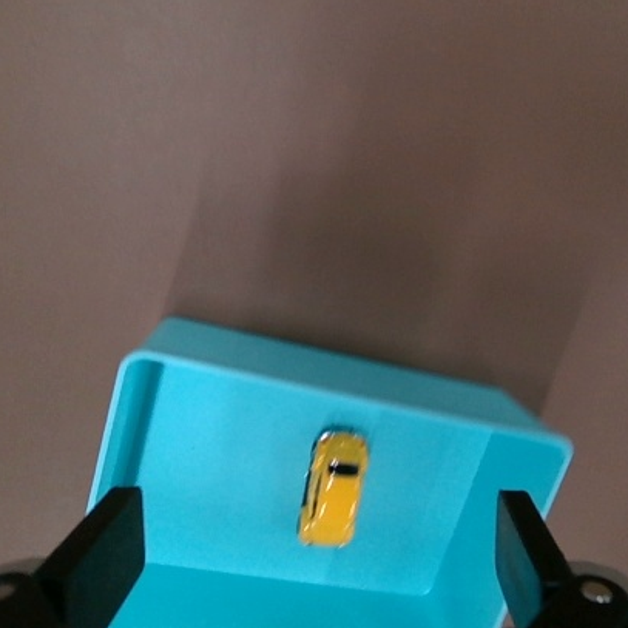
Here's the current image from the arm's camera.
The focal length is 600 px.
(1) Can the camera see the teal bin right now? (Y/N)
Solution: Y.
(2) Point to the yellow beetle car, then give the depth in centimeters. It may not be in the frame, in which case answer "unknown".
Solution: 332,485, 47 cm
